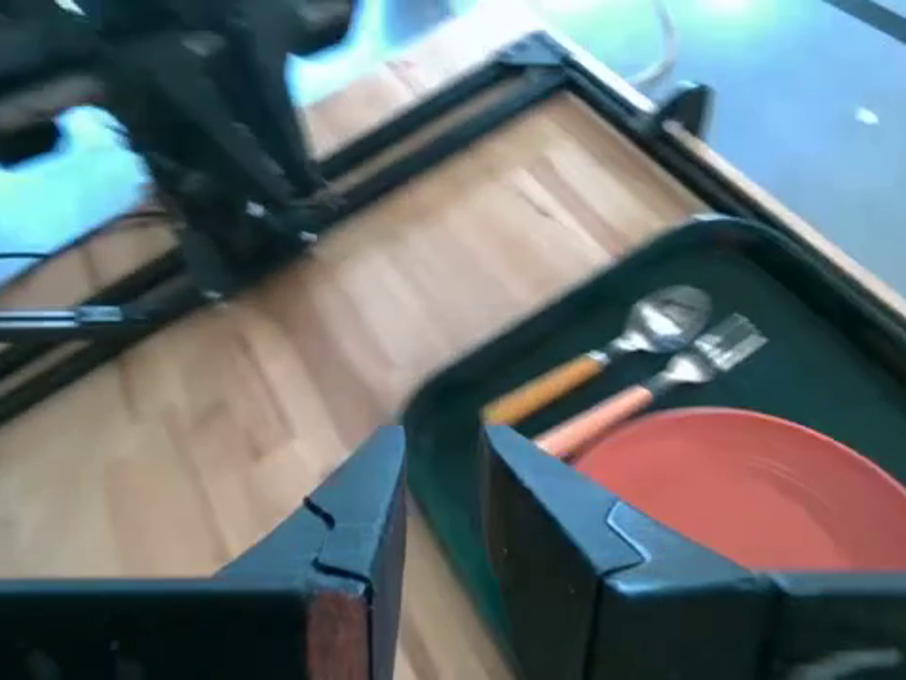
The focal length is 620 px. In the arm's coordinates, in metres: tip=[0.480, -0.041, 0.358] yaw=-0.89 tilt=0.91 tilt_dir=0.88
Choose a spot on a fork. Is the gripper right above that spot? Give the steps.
Fork: at (734, 339)
Spot straight below the gripper: (544, 632)
Offset right in the image ≈ 0.168 m
Offset up in the image ≈ 0.201 m
Image right, in the arm's axes = (cos(yaw), sin(yaw)) = (cos(-0.89), sin(-0.89)) = (0.629, -0.777)
Image up, in the arm's axes = (-sin(yaw), cos(yaw)) = (0.777, 0.629)
Move = offset right × image right + offset up × image up = 0.168 × (0.629, -0.777) + 0.201 × (0.777, 0.629) = (0.262, -0.004) m
New position = tip + move = (0.480, -0.041) + (0.262, -0.004) = (0.742, -0.045) m
Length of the move = √(0.262² + (-0.004)²) = 0.262 m
Lined up (within 0.02 m)? 0.262 ≥ 0.02, so no
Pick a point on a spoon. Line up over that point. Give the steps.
Spoon: at (667, 320)
Spot straight below the gripper: (544, 632)
Offset right in the image ≈ 0.122 m
Offset up in the image ≈ 0.217 m
Image right, in the arm's axes = (cos(yaw), sin(yaw)) = (cos(-0.89), sin(-0.89)) = (0.629, -0.777)
Image up, in the arm's axes = (-sin(yaw), cos(yaw)) = (0.777, 0.629)
Move = offset right × image right + offset up × image up = 0.122 × (0.629, -0.777) + 0.217 × (0.777, 0.629) = (0.245, 0.042) m
New position = tip + move = (0.480, -0.041) + (0.245, 0.042) = (0.725, 0.001) m
Length of the move = √(0.245² + 0.042²) = 0.249 m
Lined up before moving (within 0.02 m)? 0.249 ≥ 0.02, so no
